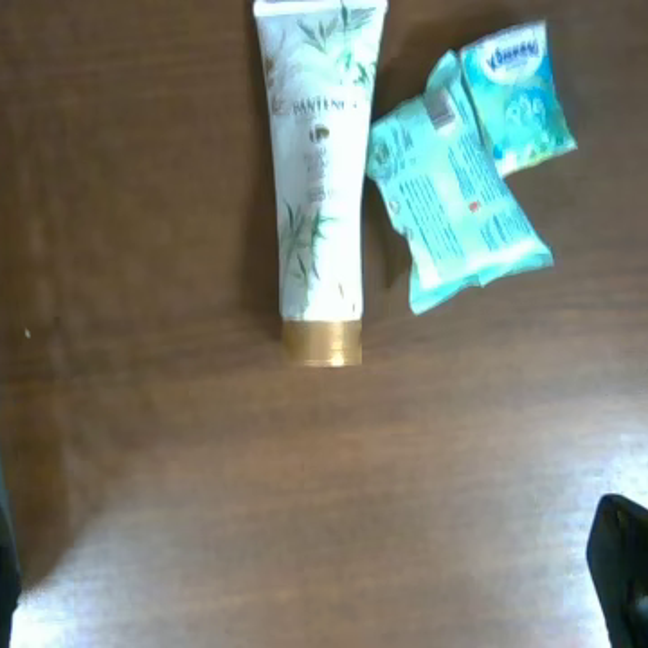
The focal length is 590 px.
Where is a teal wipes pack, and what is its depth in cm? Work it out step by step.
Pixel: (458, 216)
Edges: (414, 99), (482, 284)
Apparent size = sqrt((482 - 414)**2 + (284 - 99)**2) = 197 px
Real size ~ 11.2 cm
Distance from the camera = focal length * real size / apparent size = 590 * 11.2 / 197 = 33.5 cm
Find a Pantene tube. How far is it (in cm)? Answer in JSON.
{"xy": [317, 33], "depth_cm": 32.8}
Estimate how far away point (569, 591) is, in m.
0.407
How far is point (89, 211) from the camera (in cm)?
36.5
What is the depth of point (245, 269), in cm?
37.1
